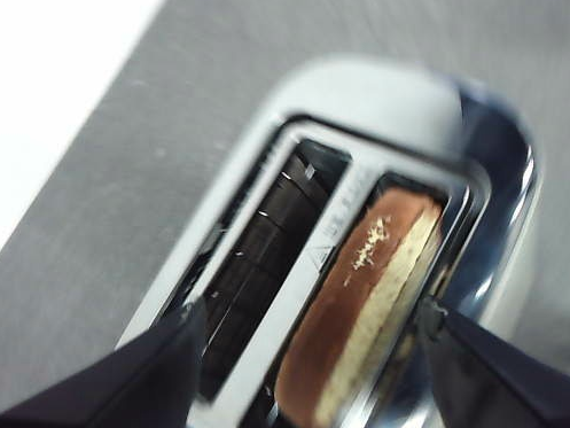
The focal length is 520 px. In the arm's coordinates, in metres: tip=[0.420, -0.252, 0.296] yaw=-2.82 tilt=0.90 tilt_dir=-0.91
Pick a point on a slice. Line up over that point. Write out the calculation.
Slice: pixel (321, 368)
Where the gripper would land: (410, 374)
Offset right in the image ≈ -0.020 m
Offset up in the image ≈ -0.003 m
Image right, in the arm's axes = (cos(yaw), sin(yaw)) = (cos(-2.82), sin(-2.82)) = (-0.949, -0.316)
Image up, in the arm's axes = (-sin(yaw), cos(yaw)) = (0.316, -0.949)
Move = offset right × image right + offset up × image up = -0.020 × (-0.949, -0.316) + (-0.003) × (0.316, -0.949) = (0.018, 0.009) m
Target = tip + move = (0.420, -0.252) + (0.018, 0.009) = (0.438, -0.243) m
Length of the move = √(0.018² + 0.009²) = 0.02012 m
Already lined up (within 0.02 m)? 0.02012 ≥ 0.02, so no
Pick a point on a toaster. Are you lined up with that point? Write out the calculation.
Toaster: pixel (352, 127)
Where the gripper would land: (410, 374)
Offset right in the image ≈ -0.016 m
Offset up in the image ≈ 0.125 m
Image right, in the arm's axes = (cos(yaw), sin(yaw)) = (cos(-2.82), sin(-2.82)) = (-0.949, -0.316)
Image up, in the arm's axes = (-sin(yaw), cos(yaw)) = (0.316, -0.949)
Move = offset right × image right + offset up × image up = -0.016 × (-0.949, -0.316) + 0.125 × (0.316, -0.949) = (0.055, -0.114) m
Target = tip + move = (0.420, -0.252) + (0.055, -0.114) = (0.475, -0.366) m
Length of the move = √(0.055² + (-0.114)²) = 0.127 m
Lined up (within 0.02 m)? 0.127 ≥ 0.02, so no
